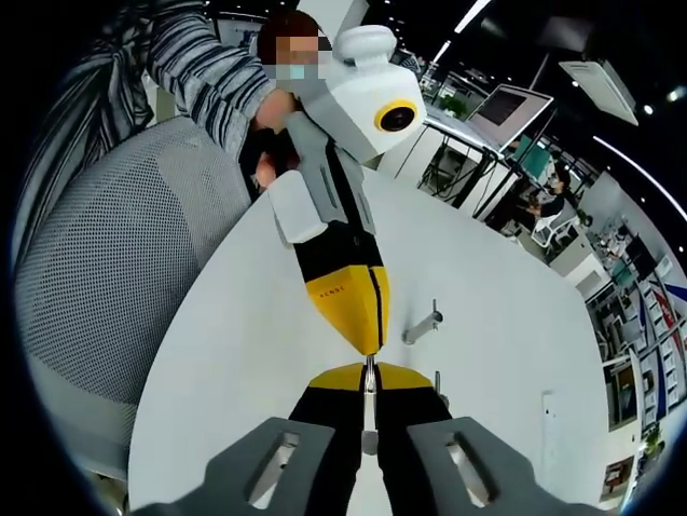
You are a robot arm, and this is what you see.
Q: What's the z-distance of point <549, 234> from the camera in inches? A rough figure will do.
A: about 64 inches
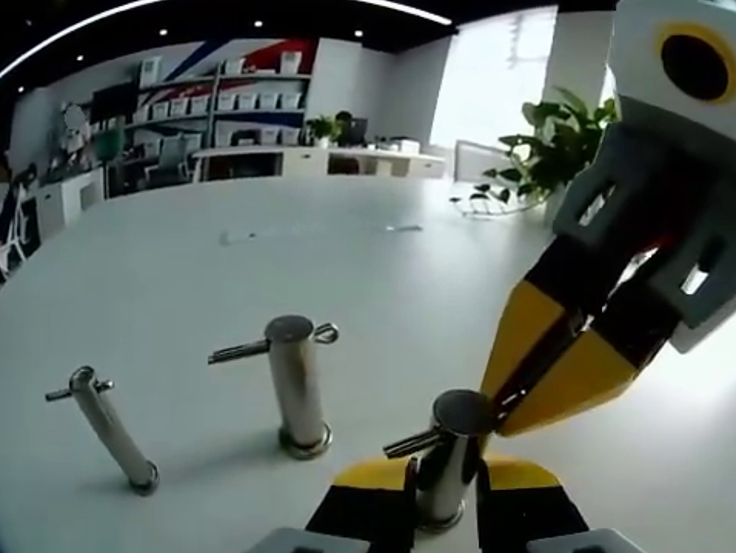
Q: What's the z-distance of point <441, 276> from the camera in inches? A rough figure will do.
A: about 13 inches
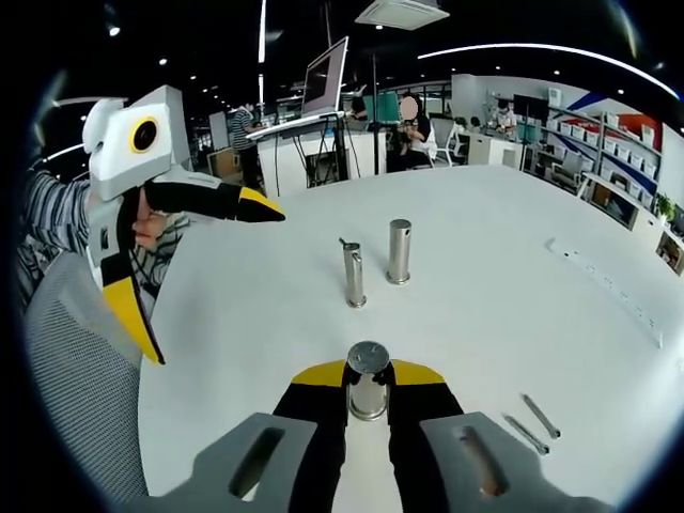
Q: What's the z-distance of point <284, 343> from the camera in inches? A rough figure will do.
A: about 7 inches
